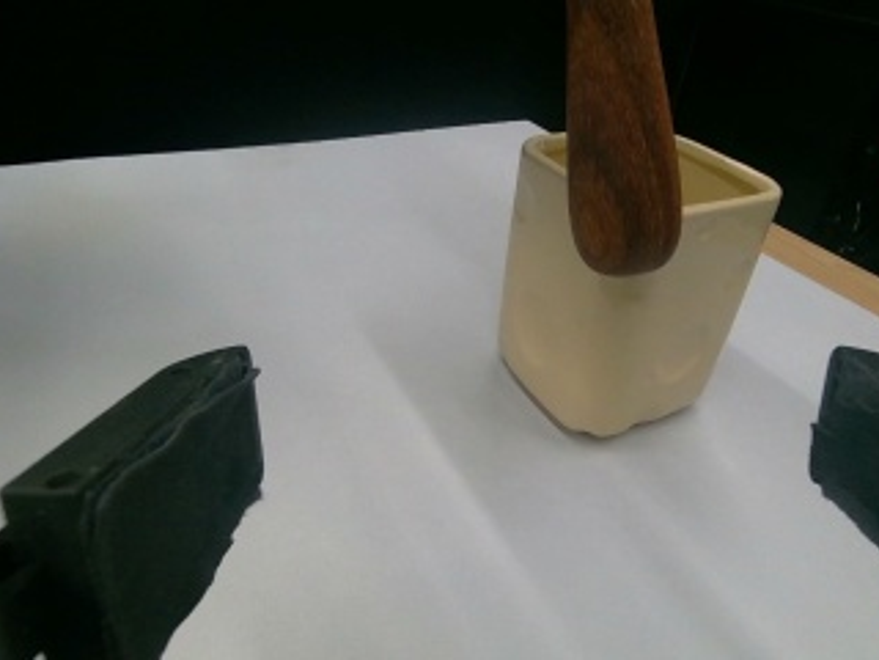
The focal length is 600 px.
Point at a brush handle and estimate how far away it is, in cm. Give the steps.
Pixel: (619, 125)
Edge pixels: (567, 138), (674, 138)
Span in the image = 674 − 567 = 107 px
Actual span ≈ 2.9 cm
Depth = focal length × actual span / span in the image = 600 × 2.9 / 107 = 16.3 cm
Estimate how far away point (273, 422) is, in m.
0.253
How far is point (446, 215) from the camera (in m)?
0.430
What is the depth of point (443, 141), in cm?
55.3
